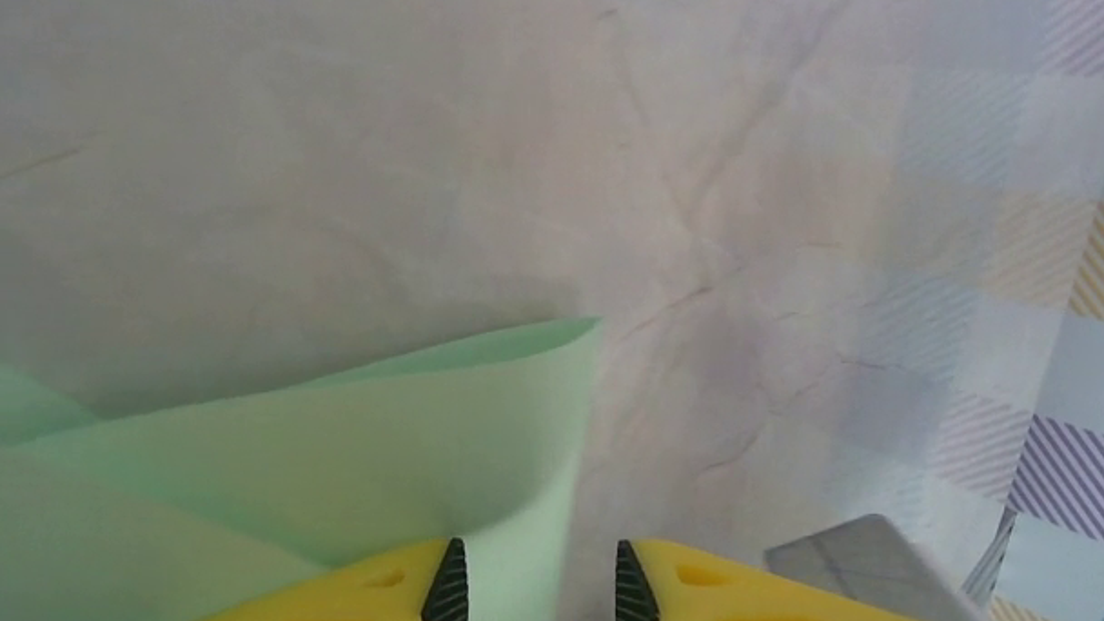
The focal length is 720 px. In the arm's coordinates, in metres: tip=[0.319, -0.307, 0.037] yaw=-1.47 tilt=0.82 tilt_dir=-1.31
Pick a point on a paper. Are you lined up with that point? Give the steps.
Paper: pixel (128, 529)
Spot straight below the gripper: (456, 522)
Gap right in the image: about -0.040 m
Gap up in the image: about 0.020 m
Image right, in the arm's axes = (cos(yaw), sin(yaw)) = (cos(-1.47), sin(-1.47)) = (0.101, -0.995)
Image up, in the arm's axes = (-sin(yaw), cos(yaw)) = (0.995, 0.101)
Move = gap right * image right + gap up * image up = -0.040 * (0.101, -0.995) + 0.020 * (0.995, 0.101) = (0.016, 0.042) m
New position = tip + move = (0.319, -0.307) + (0.016, 0.042) = (0.335, -0.265) m
Distance to move = sqrt(0.016^2 + 0.042^2) = 0.045 m
Lined up (within 0.02 m)? 0.045 >= 0.02, so no
